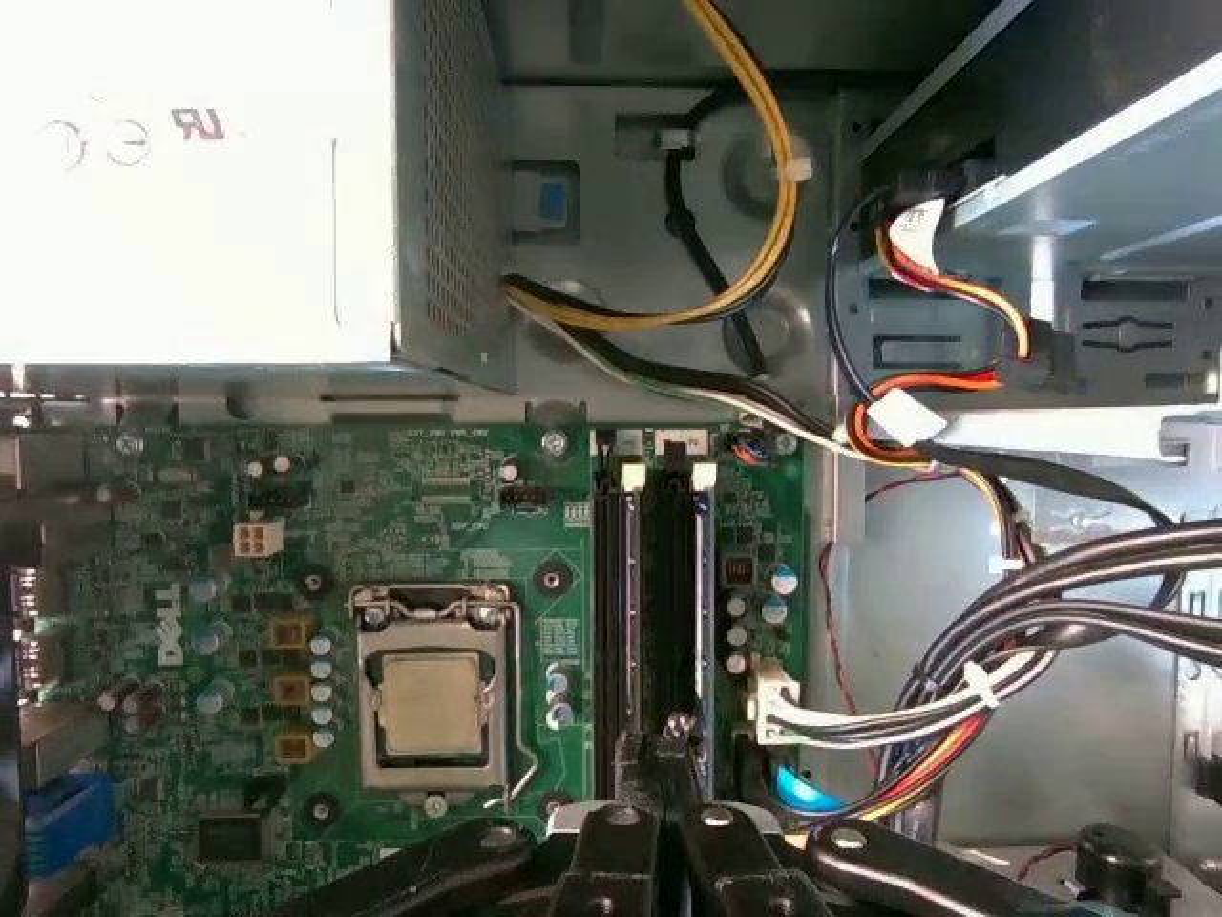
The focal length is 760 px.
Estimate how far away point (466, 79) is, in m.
0.15
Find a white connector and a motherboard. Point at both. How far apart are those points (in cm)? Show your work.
White connector: pixel (256, 539), depth ≈ 22.7 cm
Motherboard: pixel (346, 640), depth ≈ 24.0 cm
Gap across the image ≈ 4.0 cm
Depth gap = 24.0 - 22.7 = 1.3 cm
Straight-line distance = sqrt(gap across the image^2 + depth gap^2) = sqrt(4.0^2 + 1.3^2) = 4.2 cm
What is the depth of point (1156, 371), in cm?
24.7
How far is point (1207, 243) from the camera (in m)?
0.20
